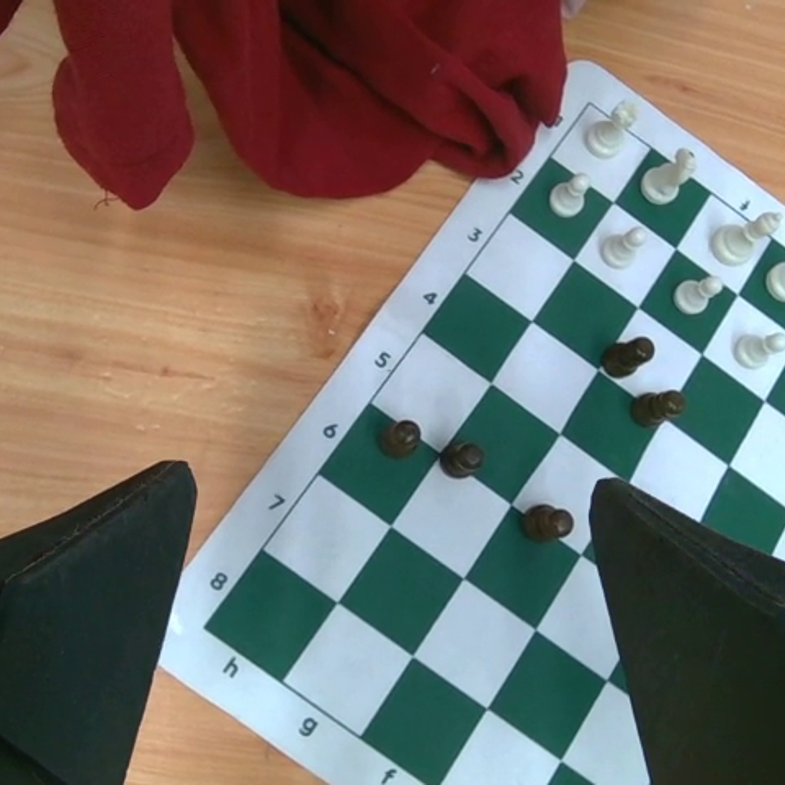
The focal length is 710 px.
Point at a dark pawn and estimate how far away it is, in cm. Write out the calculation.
Location: (627, 355)
Opposite edges: (601, 366), (653, 350)
Size in pixels = √((653 − 601)² + (366 − 350)²) = 54 px
Real size ≈ 2.5 cm
Depth = focal length × real size / size in pixels = 710 × 2.5 / 54 = 32.9 cm
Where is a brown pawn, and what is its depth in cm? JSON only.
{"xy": [545, 522], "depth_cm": 28.1}
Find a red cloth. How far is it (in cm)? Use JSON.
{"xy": [362, 89], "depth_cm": 30.5}
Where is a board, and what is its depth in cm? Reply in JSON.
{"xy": [391, 630], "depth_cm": 28.3}
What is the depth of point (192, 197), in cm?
30.2
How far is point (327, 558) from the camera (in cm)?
28.4
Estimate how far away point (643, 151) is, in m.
0.341
